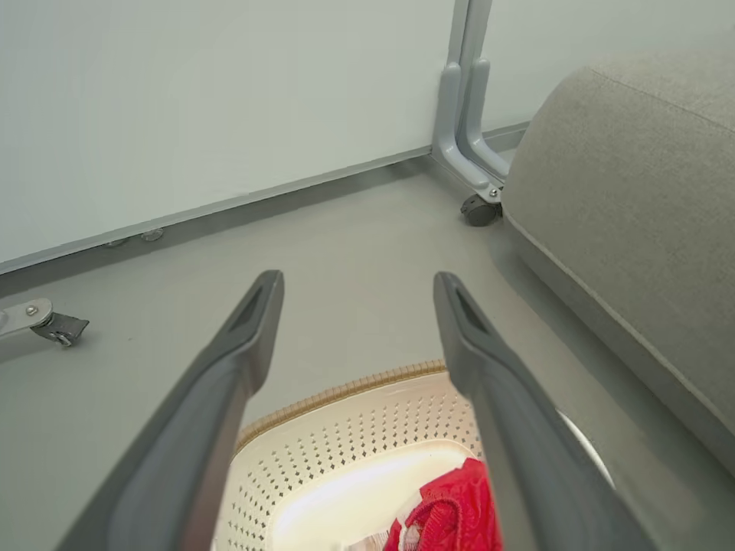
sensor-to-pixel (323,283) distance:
62.2 cm
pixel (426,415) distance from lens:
41.0 cm
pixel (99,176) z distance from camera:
51.4 cm
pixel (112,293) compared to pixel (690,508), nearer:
pixel (690,508)
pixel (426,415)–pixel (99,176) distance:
55.1 cm
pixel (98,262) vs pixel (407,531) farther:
pixel (98,262)
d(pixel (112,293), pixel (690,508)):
83.2 cm
